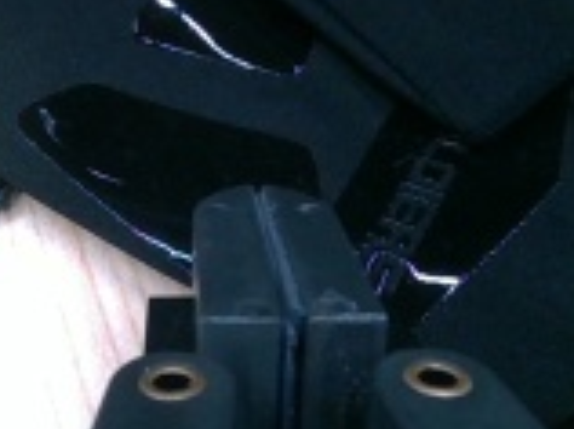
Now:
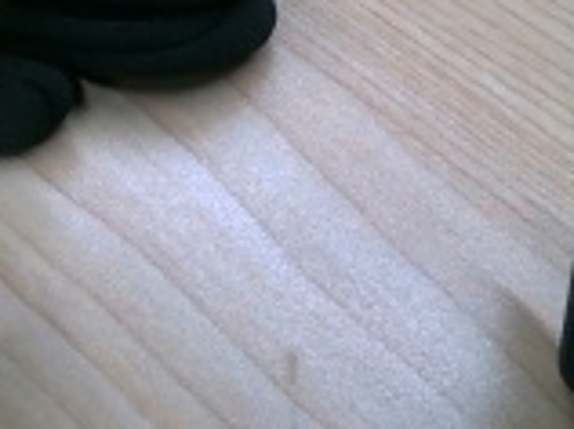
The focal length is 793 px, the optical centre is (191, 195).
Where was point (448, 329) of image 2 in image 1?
out of view
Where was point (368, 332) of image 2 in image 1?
out of view
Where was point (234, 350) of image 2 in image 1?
out of view
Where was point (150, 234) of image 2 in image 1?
out of view
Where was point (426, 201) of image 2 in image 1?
out of view
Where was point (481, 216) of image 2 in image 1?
out of view
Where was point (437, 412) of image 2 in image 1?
out of view
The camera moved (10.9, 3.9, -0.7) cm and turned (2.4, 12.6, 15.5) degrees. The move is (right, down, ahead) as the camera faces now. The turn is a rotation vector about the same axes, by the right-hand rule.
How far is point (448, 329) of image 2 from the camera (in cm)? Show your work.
Match in image 1: out of view, so can't triangulate
Estimated depth ≈ 10.6 cm
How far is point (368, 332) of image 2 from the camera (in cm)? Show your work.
Match in image 1: out of view, so can't triangulate
Estimated depth ≈ 10.5 cm
